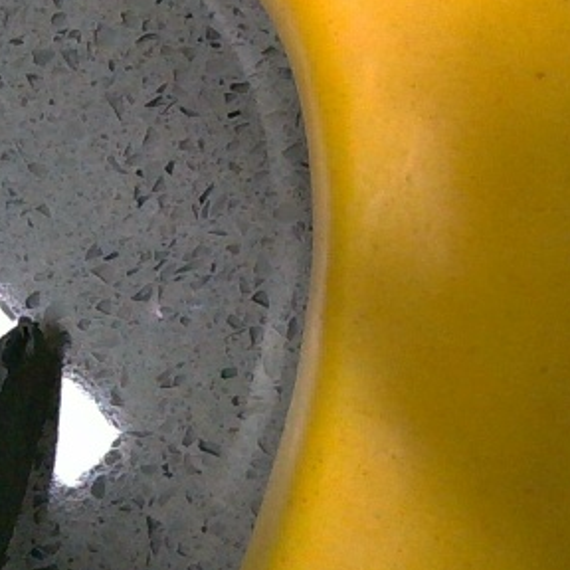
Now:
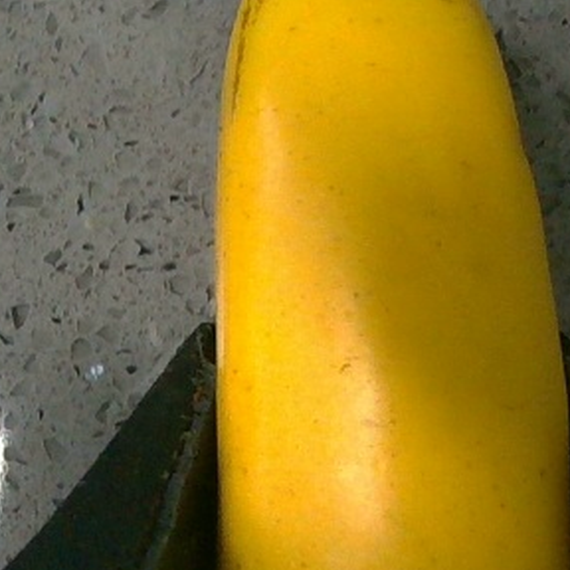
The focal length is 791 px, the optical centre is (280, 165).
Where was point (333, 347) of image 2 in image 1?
moved
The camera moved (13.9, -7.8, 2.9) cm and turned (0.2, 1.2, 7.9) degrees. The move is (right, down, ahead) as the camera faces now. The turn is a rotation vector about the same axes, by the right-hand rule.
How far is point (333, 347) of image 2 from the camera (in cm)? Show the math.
In image 1: it moved, so can't triangulate
Estimated depth: about 7.0 cm
